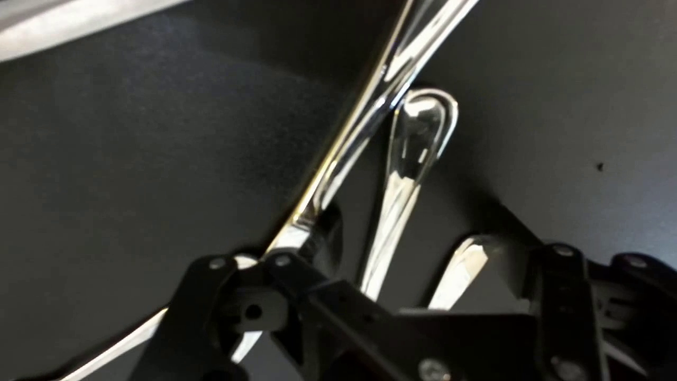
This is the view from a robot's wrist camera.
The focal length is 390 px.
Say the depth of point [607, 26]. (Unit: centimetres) It's 13.4 centimetres away.
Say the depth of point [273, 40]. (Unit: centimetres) It's 12.4 centimetres away.
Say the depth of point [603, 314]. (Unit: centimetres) It's 8.6 centimetres away.
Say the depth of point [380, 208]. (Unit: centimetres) It's 15.8 centimetres away.
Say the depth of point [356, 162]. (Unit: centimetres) It's 14.9 centimetres away.
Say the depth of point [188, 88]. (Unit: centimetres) It's 12.8 centimetres away.
